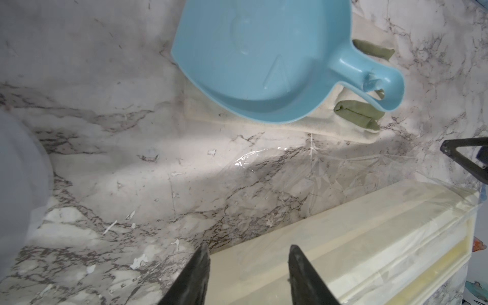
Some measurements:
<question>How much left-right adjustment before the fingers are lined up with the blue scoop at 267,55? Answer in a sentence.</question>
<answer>Taken left-right from the claw, the blue scoop at 267,55 is located 18 millimetres to the right.</answer>
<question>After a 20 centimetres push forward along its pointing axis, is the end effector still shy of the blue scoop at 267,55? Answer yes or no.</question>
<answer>no</answer>
